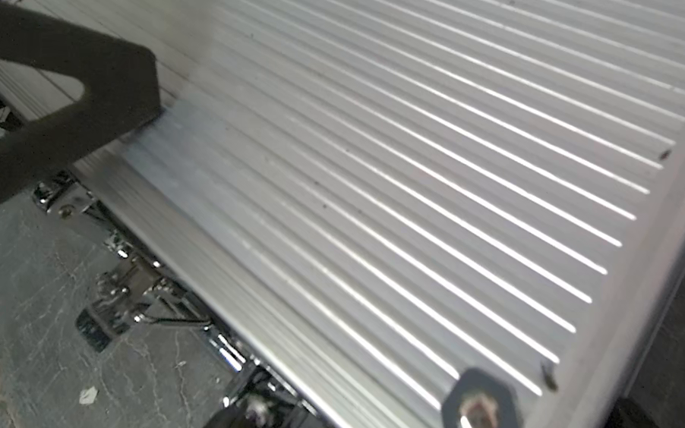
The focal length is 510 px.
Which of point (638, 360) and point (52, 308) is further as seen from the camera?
point (52, 308)

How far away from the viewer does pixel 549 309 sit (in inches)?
3.18

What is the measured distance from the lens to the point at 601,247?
3.16 inches

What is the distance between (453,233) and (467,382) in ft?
0.077

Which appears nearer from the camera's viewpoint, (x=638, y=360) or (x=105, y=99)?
(x=638, y=360)

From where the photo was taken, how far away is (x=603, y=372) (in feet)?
0.246

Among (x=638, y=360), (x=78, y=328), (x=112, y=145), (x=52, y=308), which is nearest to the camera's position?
(x=638, y=360)

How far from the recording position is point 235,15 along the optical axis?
140 mm

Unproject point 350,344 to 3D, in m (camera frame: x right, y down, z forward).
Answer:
(0.002, 0.021, 0.091)

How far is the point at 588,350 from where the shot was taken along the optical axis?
0.252ft

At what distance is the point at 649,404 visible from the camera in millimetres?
134

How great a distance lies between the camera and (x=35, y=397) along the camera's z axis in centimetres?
23.5

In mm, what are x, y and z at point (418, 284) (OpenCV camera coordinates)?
(14, 11, 91)

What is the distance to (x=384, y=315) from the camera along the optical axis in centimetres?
9.1

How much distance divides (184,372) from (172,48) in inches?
4.55

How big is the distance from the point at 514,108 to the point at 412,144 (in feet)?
0.070

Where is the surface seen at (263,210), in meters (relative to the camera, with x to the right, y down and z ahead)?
(-0.015, -0.001, 0.109)

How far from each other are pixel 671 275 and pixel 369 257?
5.1 cm

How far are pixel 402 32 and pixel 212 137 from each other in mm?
49

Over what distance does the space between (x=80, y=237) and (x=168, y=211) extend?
0.160 meters

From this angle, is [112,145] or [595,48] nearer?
[595,48]

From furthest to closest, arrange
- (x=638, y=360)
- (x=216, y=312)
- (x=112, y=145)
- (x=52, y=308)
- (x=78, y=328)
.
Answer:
(x=52, y=308)
(x=78, y=328)
(x=112, y=145)
(x=216, y=312)
(x=638, y=360)

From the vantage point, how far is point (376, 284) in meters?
0.094
